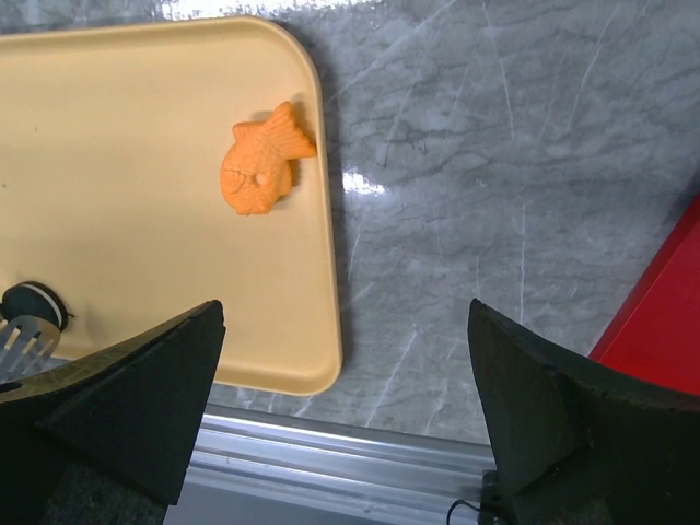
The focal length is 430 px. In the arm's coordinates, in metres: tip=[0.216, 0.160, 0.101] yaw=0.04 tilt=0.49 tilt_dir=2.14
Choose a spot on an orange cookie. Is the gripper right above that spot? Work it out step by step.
Orange cookie: at (256, 172)
Going straight down, the gripper lands at: (395, 221)
Gap right in the picture ~ -0.067 m
Gap up in the picture ~ 0.028 m
Picture right, in the arm's axes = (cos(yaw), sin(yaw)) = (cos(0.04), sin(0.04)) = (0.999, 0.040)
Picture up, in the arm's axes = (-sin(yaw), cos(yaw)) = (-0.040, 0.999)
Move = gap right * picture right + gap up * picture up = -0.067 * (0.999, 0.040) + 0.028 * (-0.040, 0.999) = (-0.068, 0.025) m
Goal = tip + move = (0.216, 0.160) + (-0.068, 0.025) = (0.148, 0.185) m
Length of the move = sqrt((-0.068)**2 + 0.025**2) = 0.072 m
Lined up (within 0.02 m)? 0.072 >= 0.02, so no
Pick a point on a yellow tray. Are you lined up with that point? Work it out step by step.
Yellow tray: at (117, 117)
Going straight down, the gripper lands at: (395, 221)
Gap right in the picture ~ -0.158 m
Gap up in the picture ~ 0.049 m
Picture right, in the arm's axes = (cos(yaw), sin(yaw)) = (cos(0.04), sin(0.04)) = (0.999, 0.040)
Picture up, in the arm's axes = (-sin(yaw), cos(yaw)) = (-0.040, 0.999)
Move = gap right * picture right + gap up * picture up = -0.158 * (0.999, 0.040) + 0.049 * (-0.040, 0.999) = (-0.160, 0.043) m
Goal = tip + move = (0.216, 0.160) + (-0.160, 0.043) = (0.056, 0.203) m
Length of the move = sqrt((-0.160)**2 + 0.043**2) = 0.166 m
Lined up (within 0.02 m)? 0.166 >= 0.02, so no
